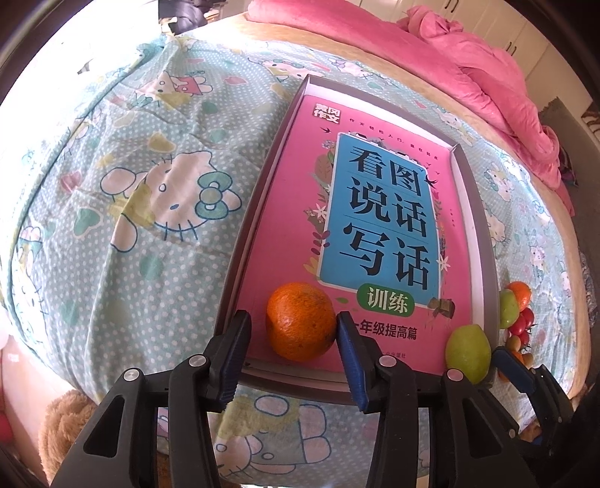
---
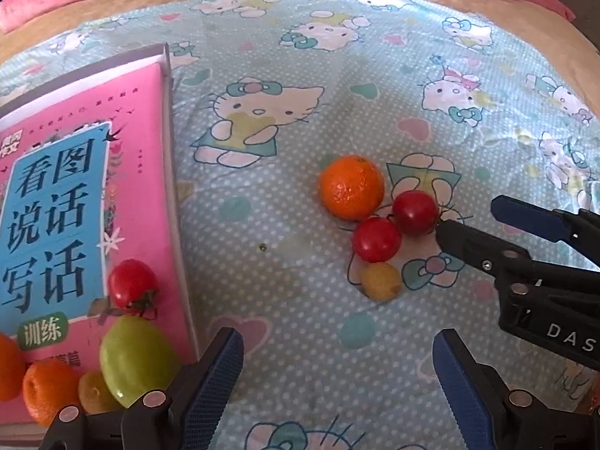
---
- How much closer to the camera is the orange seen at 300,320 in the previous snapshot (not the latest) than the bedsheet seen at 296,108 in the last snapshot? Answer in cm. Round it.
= 15
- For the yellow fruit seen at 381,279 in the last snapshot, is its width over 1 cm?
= Yes
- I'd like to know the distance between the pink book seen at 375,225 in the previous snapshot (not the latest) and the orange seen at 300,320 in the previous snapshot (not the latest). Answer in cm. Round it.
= 11
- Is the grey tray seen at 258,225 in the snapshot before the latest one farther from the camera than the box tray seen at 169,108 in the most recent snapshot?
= No
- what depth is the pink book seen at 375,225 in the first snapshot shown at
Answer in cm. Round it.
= 18
